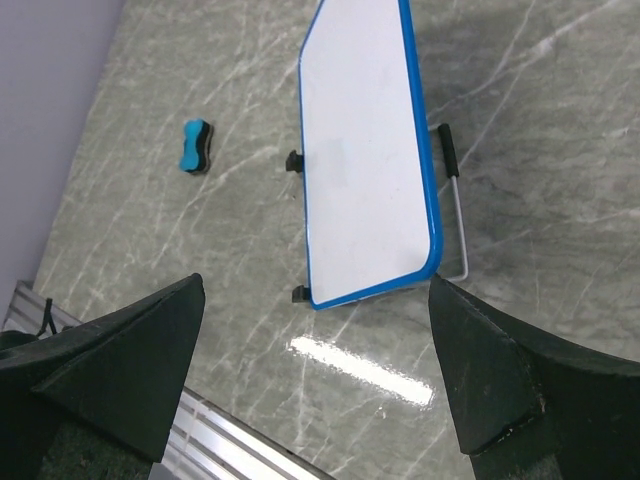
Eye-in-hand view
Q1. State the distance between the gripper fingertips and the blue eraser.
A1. Around 17.3 in

